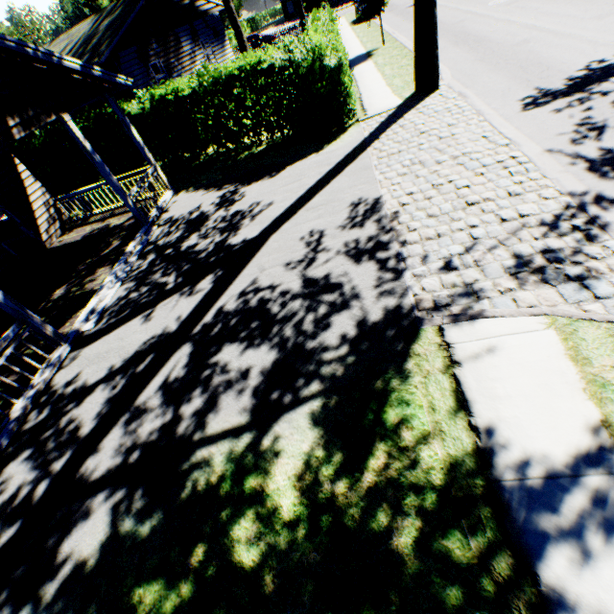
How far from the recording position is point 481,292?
4832mm

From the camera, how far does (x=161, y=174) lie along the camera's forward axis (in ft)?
38.6

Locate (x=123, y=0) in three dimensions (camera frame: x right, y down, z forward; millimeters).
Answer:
(-11305, -18861, 18891)

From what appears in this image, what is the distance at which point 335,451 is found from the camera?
394cm

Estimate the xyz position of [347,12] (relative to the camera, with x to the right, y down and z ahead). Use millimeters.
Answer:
(5109, -36846, 38469)

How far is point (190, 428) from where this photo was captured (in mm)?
4801

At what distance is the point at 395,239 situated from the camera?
21.0 feet

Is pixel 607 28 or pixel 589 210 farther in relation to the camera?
pixel 607 28

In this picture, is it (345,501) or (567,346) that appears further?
(567,346)

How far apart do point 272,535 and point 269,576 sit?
1.14 ft

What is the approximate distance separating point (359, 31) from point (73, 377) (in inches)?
1275

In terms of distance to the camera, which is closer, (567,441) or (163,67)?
(567,441)

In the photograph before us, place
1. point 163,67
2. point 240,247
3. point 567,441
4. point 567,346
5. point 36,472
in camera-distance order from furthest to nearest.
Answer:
point 163,67, point 240,247, point 36,472, point 567,346, point 567,441

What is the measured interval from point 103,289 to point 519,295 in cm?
945

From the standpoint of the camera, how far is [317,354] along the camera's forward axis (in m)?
5.04

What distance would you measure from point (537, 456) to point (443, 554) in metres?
1.39

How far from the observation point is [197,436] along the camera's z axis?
4.66 m

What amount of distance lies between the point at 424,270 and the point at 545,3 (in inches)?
770

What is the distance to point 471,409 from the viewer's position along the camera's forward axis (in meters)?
3.71

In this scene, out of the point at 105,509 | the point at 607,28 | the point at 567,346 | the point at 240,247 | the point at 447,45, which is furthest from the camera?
the point at 447,45

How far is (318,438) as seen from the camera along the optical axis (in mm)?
4105

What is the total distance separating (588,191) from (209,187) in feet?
36.0

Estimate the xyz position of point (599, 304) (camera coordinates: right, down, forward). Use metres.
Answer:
(3.97, -0.03, 4.17)
